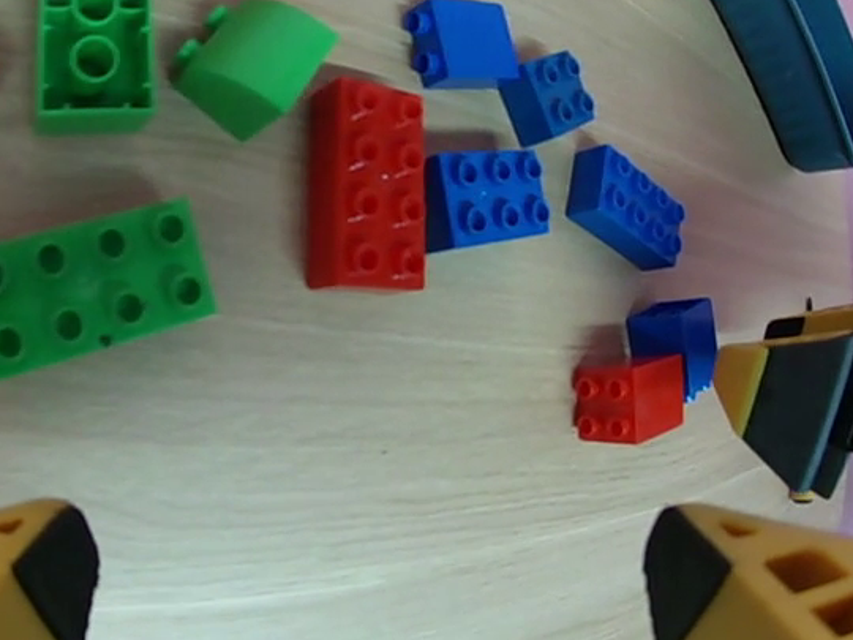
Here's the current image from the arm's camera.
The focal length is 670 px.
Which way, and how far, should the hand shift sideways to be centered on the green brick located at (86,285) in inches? About 2.7 inches left, I think.
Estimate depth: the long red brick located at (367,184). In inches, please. I'd estimate 7.8 inches.
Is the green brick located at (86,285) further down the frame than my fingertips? No.
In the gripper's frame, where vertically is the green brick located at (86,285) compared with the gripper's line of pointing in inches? Move 0.1 inches up.
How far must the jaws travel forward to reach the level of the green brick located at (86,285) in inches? About 2.7 inches, forward only.
